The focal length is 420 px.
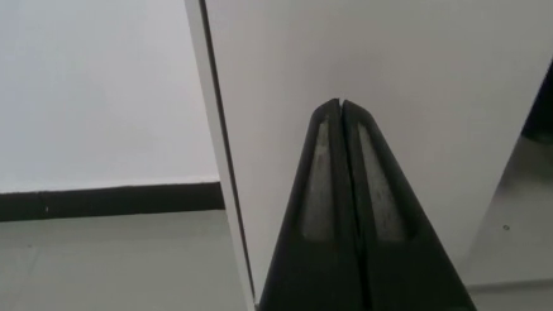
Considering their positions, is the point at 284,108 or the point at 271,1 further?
the point at 284,108

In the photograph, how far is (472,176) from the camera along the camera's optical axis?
0.348 m

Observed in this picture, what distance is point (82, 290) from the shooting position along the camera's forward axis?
67.5 centimetres

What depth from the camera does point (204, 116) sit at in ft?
2.070

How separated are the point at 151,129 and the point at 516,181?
56.5 cm

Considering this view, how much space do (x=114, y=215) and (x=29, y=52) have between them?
0.312 metres

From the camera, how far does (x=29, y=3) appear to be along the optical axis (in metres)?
0.518

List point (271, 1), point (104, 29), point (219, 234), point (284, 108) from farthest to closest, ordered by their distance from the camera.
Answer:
point (219, 234) > point (104, 29) > point (284, 108) > point (271, 1)

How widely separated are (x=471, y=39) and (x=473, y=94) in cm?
4.7

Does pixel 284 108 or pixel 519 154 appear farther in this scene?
pixel 519 154

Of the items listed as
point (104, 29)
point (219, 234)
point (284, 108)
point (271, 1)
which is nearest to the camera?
point (271, 1)

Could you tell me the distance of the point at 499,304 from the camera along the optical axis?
0.602 meters

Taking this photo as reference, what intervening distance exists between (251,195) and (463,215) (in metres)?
0.204

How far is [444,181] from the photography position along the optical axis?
1.156ft

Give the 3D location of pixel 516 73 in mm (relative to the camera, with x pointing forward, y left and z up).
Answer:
(277, -170, 58)

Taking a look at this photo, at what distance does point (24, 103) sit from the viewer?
0.614m

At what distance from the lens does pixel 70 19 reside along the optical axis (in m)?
0.531

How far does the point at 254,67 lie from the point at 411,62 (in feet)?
0.344

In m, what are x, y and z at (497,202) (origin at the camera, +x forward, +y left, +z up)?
(0.579, -0.320, -0.069)

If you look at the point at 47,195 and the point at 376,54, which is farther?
the point at 47,195

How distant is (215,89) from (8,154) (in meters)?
0.556

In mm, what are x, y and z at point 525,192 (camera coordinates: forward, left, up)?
(589, -370, -56)

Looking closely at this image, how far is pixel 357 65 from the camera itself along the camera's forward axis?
0.268m
